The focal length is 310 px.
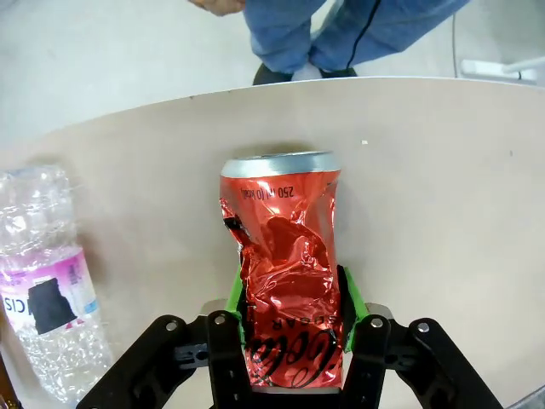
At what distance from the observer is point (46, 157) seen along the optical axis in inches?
5.74

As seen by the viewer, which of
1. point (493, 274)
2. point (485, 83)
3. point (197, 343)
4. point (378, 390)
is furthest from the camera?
point (493, 274)

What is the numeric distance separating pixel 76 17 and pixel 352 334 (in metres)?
1.289

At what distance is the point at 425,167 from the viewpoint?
0.154 meters

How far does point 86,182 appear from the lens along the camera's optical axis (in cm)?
15.0

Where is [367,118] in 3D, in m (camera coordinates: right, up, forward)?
(0.049, 0.046, 0.149)

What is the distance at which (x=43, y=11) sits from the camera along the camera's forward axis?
0.797 m

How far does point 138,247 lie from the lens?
0.158 m

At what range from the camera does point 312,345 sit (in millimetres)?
116

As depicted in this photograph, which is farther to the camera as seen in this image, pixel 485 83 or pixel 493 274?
pixel 493 274

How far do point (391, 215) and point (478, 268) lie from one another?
0.078 metres

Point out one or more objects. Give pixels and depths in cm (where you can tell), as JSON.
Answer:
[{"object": "red dented can", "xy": [285, 265], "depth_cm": 11.6}, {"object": "clear plastic bottle", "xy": [47, 290]}]

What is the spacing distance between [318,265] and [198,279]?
0.075 meters

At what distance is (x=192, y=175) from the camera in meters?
0.152

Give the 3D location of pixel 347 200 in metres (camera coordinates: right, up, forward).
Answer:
(0.038, 0.004, 0.156)

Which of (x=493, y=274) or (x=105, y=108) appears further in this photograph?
(x=105, y=108)

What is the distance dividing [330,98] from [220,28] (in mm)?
899

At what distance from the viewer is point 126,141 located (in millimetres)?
148
